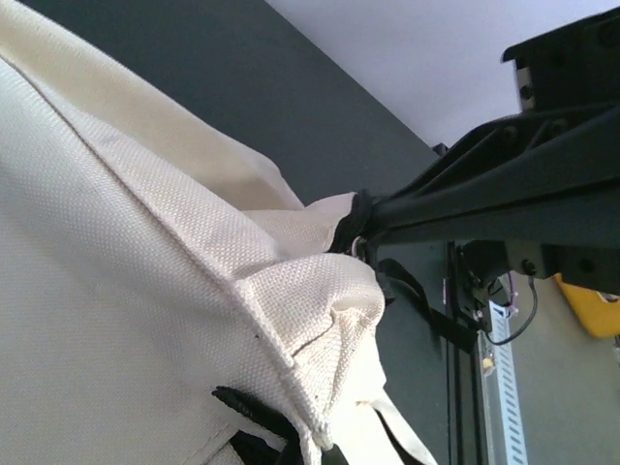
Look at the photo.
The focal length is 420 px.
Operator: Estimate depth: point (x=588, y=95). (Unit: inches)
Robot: ~5.5 in.
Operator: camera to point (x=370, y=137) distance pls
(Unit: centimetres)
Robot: ~63.1 cm.
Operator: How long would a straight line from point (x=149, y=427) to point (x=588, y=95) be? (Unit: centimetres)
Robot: ~23.1 cm.
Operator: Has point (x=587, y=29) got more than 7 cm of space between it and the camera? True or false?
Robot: True.
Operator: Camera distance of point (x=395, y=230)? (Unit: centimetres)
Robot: ~15.3 cm.
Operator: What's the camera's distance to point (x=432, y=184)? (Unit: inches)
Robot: ~6.1 in.
